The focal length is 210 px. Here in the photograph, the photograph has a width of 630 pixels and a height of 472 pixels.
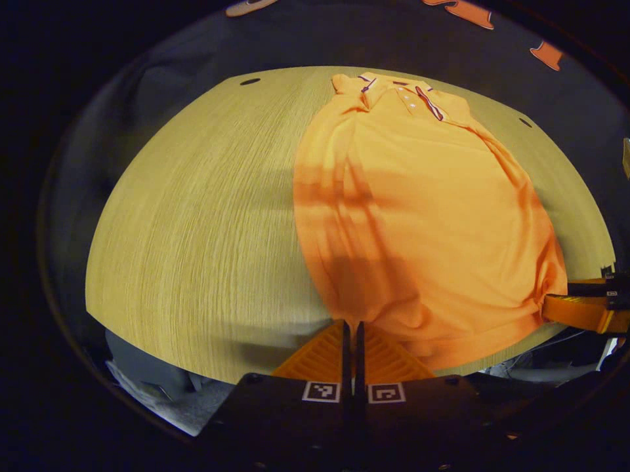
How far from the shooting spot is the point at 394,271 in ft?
0.499

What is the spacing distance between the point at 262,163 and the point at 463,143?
0.279 meters

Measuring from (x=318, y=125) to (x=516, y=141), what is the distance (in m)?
0.420

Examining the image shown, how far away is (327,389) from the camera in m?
0.063

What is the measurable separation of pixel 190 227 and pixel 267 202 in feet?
0.290

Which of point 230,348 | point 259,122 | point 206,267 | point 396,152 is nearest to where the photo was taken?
point 230,348

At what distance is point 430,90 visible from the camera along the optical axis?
324 millimetres

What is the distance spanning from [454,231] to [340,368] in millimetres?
161

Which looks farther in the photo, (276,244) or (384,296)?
(276,244)

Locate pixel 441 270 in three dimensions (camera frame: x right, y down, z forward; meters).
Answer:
(0.102, 0.032, 0.146)

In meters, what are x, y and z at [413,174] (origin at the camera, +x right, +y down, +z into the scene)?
(0.103, -0.077, 0.197)

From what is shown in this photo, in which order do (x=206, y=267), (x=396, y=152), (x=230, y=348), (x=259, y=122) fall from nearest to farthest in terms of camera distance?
(x=230, y=348), (x=206, y=267), (x=396, y=152), (x=259, y=122)

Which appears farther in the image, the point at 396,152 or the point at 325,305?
the point at 396,152

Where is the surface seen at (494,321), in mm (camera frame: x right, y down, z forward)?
(151, 86, 117)

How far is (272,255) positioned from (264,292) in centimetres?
3.6

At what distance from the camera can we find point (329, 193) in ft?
0.631

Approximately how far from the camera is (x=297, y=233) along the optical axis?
0.582 ft

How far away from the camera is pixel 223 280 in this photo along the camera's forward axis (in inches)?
6.49

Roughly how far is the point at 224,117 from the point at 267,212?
0.278 m

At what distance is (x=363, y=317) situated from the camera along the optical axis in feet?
0.460

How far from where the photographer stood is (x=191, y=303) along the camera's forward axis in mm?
157

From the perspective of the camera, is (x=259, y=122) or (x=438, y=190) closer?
(x=438, y=190)

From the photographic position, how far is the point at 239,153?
0.237 m
